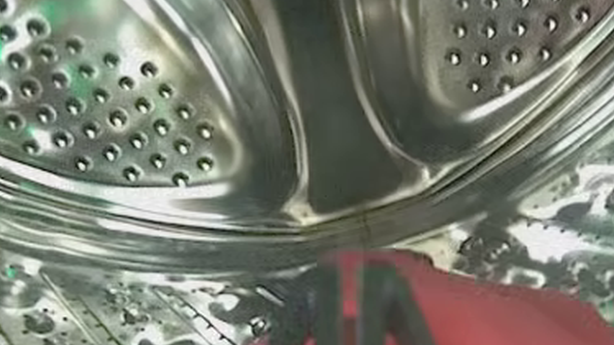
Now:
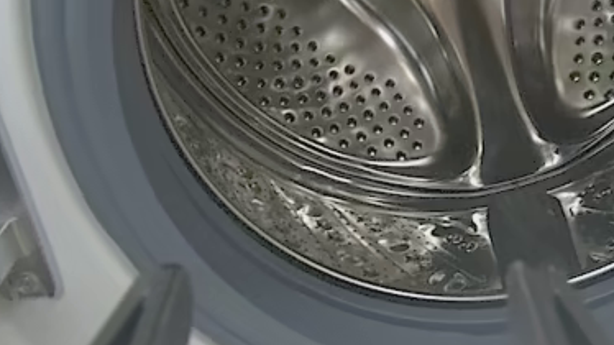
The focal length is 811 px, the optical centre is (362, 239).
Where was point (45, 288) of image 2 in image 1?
out of view
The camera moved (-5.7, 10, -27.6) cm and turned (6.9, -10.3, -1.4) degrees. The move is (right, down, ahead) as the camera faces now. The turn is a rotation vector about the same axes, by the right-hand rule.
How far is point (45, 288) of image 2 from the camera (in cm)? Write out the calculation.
Match in image 1: out of view, so can't triangulate
Depth by eye: about 35.2 cm
